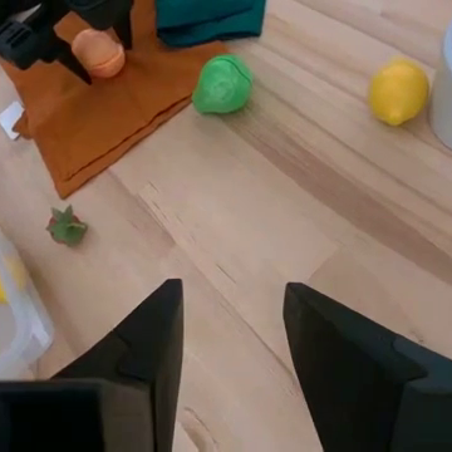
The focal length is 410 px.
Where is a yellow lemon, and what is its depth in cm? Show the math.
Location: (399, 83)
Opposite edges: (378, 72), (418, 112)
Span in the image = √((418 - 378)² + (112 - 72)²) = 57 px
Physical span ≈ 4.3 cm
Depth = focal length × physical span / span in the image = 410 × 4.3 / 57 = 30.9 cm
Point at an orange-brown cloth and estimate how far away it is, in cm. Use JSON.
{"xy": [87, 121], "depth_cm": 45.9}
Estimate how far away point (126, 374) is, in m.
0.06
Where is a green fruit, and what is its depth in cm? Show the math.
Location: (221, 94)
Opposite edges: (222, 55), (222, 112)
Span in the image = 112 - 55 = 57 px
Physical span ≈ 4.9 cm
Depth = focal length × physical span / span in the image = 410 × 4.9 / 57 = 35.2 cm
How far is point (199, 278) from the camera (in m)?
0.35
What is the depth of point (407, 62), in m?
0.31
